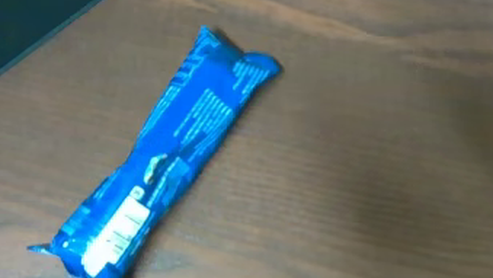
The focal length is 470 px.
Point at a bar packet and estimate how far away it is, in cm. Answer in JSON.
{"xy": [154, 162], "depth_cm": 27.4}
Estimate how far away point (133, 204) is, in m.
0.271
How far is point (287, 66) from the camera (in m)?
0.339
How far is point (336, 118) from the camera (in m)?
0.333
